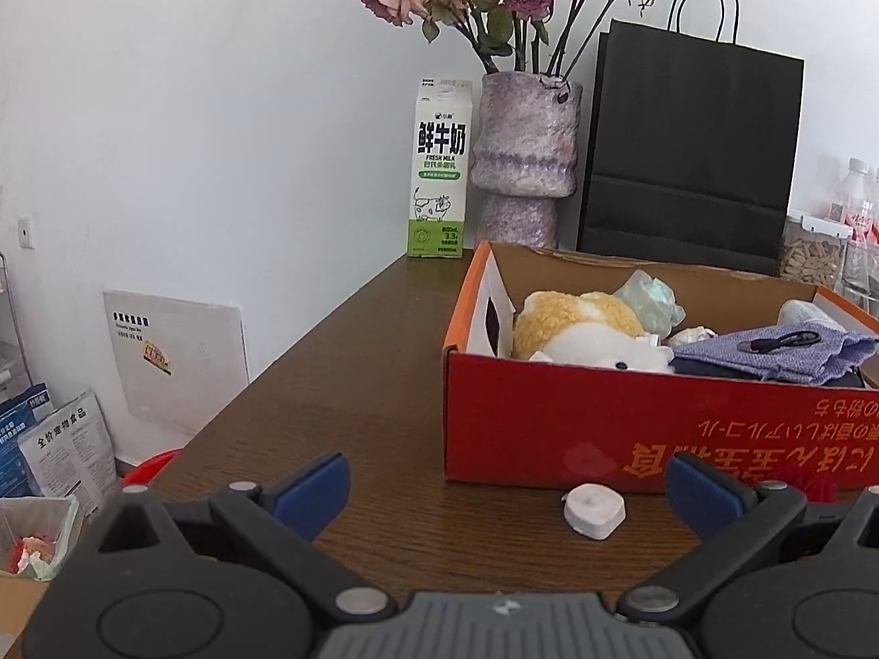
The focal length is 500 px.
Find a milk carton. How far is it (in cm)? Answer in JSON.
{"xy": [444, 102], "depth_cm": 56.6}
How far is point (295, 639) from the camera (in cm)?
4.8
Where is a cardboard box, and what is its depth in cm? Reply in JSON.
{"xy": [518, 423], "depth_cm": 21.9}
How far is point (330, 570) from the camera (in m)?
0.066
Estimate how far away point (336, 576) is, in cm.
6.4
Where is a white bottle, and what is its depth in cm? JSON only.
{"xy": [850, 205], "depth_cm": 58.3}
